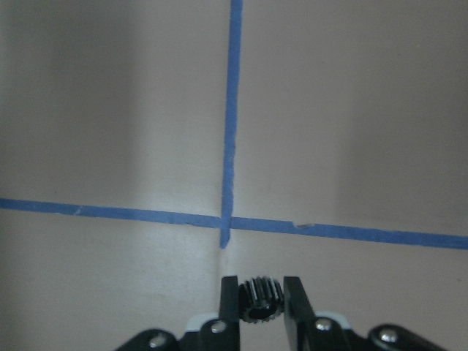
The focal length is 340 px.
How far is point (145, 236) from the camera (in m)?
0.30
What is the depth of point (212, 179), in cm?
28.4
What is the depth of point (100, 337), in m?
0.31
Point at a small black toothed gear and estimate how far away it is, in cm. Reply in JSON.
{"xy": [260, 294], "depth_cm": 15.2}
